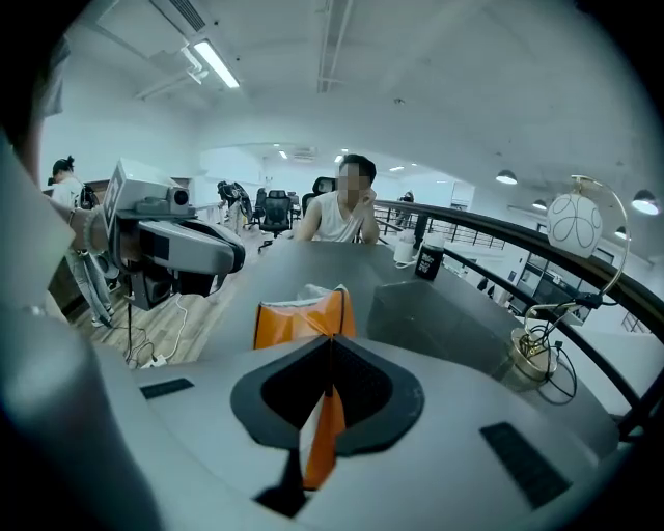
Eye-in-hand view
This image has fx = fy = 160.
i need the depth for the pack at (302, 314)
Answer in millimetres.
119 mm
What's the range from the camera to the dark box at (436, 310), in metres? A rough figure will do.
0.35 m
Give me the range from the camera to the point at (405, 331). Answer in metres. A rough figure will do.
0.29 m
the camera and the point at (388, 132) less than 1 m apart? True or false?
false
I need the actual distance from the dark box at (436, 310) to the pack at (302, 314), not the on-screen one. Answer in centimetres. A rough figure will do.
38 cm
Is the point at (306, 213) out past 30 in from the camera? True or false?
true
